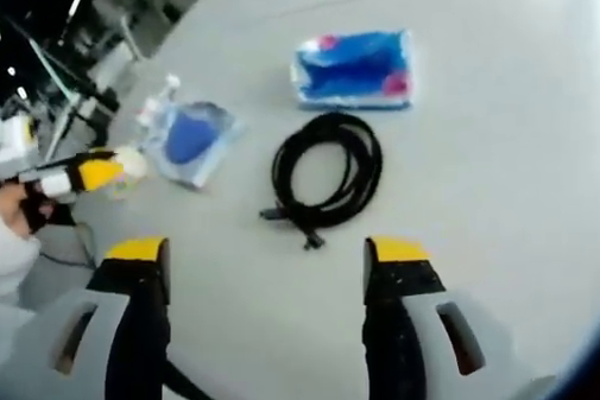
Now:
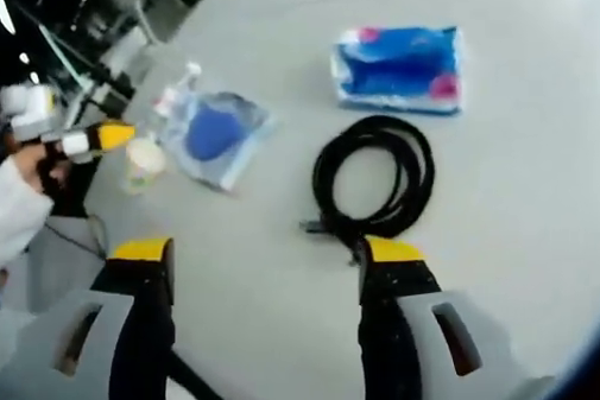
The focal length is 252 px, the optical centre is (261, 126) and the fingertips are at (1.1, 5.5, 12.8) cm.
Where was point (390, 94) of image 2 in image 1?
[345, 94]
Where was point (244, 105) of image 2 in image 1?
[216, 112]
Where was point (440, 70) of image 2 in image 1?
[391, 69]
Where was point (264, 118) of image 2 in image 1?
[232, 122]
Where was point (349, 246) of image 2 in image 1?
[305, 230]
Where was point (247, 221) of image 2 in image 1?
[217, 215]
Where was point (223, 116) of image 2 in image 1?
[199, 123]
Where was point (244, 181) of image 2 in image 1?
[215, 180]
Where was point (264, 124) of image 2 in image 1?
[232, 128]
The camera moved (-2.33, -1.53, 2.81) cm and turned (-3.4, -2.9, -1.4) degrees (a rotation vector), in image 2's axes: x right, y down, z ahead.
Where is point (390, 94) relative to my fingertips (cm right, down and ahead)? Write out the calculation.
In image 1: (345, 94)
Lens distortion: too large to triangulate
Depth ≈ 22.0 cm
Right of the camera ≈ 12.5 cm
Down from the camera ≈ -3.1 cm
Offset = (right, down, depth) - fingertips = (12.5, -3.1, 22.0) - (1.1, 5.5, 12.8) = (11.4, -8.6, 9.2) cm
Between the fingers? no
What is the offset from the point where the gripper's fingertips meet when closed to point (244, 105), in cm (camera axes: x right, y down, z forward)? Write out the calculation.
In image 1: (216, 112)
Lens distortion: small
Without the rotation = (216, 112) rotated by (3.4, 2.9, 1.4) degrees = (229, 96)
Parallax in x = 229 - 244 = -15 px
Pixels from centre = 229 - 261 = -32 px
Depth = (focal length * move right - pixels from centre * move ahead) / parallax = (252 * (-2.33) - (-32) * 2.81) / (-15) = (-587.16 - (-89.92)) / (-15) = -497.24 / (-15) = 33.1 cm
Right of the camera = (x - centre x) * depth / focal length = (244 - 261) * 33.1 / 252 = -2.2 cm
Down from the camera = (y - centre y) * depth / focal length = (105 - 126) * 33.1 / 252 = -2.8 cm
Offset = (right, down, depth) - fingertips = (-2.2, -2.8, 33.1) - (1.1, 5.5, 12.8) = (-3.3, -8.3, 20.3) cm
Between the fingers? no
